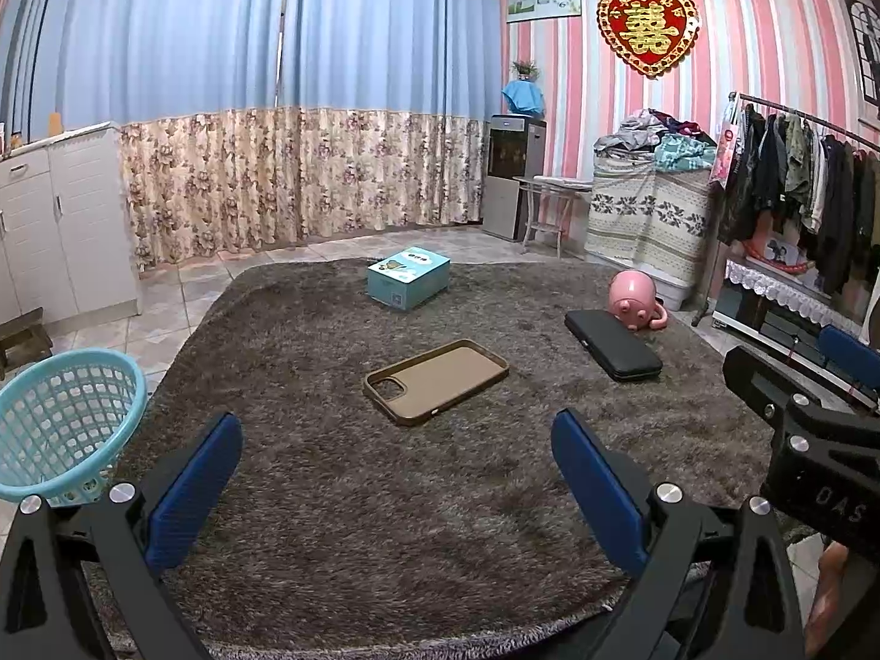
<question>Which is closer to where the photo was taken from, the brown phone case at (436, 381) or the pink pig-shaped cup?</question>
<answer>The brown phone case.</answer>
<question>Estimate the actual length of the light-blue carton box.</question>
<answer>129 millimetres.</answer>
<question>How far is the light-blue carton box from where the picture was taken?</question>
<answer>502 millimetres.</answer>
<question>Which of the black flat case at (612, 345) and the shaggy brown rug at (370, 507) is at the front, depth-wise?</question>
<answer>The shaggy brown rug.</answer>
